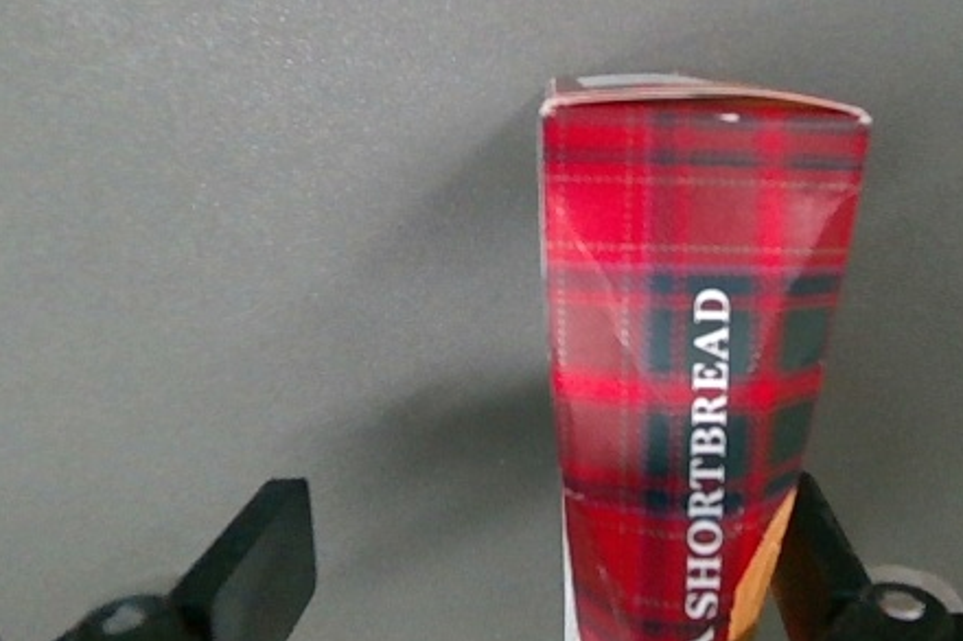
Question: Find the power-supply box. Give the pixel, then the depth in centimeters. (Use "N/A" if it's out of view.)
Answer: N/A

Question: Locate the red cookie box with one point. (Use "N/A" if it's out of view.)
Answer: [701, 401]

